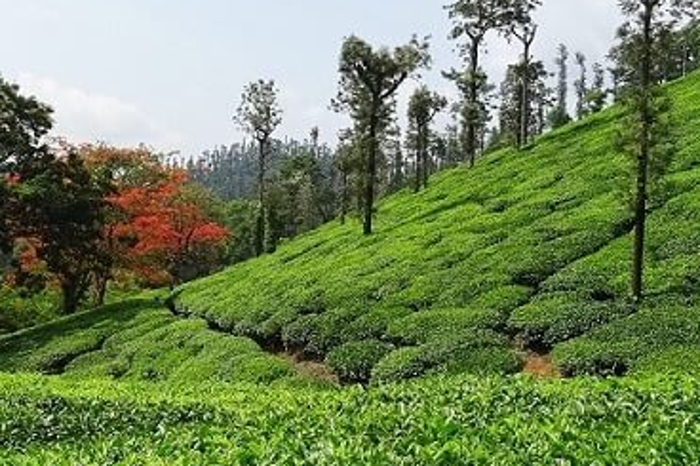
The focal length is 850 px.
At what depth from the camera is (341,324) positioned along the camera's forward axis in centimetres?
2414

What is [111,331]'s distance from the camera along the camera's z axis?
30637 millimetres

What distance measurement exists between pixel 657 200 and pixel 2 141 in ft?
78.2

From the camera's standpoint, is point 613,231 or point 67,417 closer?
point 67,417

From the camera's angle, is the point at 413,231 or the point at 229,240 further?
the point at 229,240

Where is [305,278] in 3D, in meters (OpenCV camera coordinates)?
(-1.68, 1.65, 30.71)

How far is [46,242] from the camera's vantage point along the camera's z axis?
33048 mm

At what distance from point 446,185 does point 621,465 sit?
130 ft

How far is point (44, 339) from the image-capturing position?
31.0 meters

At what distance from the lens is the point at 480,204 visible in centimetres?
3678

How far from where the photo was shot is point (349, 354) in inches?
870

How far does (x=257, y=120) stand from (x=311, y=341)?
3655 cm

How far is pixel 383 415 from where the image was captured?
9.94 m

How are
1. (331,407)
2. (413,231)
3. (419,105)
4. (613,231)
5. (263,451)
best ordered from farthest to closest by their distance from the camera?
(419,105) > (413,231) > (613,231) > (331,407) > (263,451)

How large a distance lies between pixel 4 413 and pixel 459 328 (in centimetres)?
1284

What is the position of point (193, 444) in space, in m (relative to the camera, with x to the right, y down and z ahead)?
(-1.55, 2.09, 8.23)

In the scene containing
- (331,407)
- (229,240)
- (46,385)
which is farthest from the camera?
(229,240)

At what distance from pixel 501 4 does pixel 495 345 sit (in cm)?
3563

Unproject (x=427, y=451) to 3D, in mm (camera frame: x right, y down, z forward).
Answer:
(604, 1802, 7171)

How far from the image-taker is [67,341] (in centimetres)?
2965

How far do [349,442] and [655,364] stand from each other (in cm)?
1192

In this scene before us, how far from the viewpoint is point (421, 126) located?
181ft

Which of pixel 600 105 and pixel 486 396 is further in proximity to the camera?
pixel 600 105
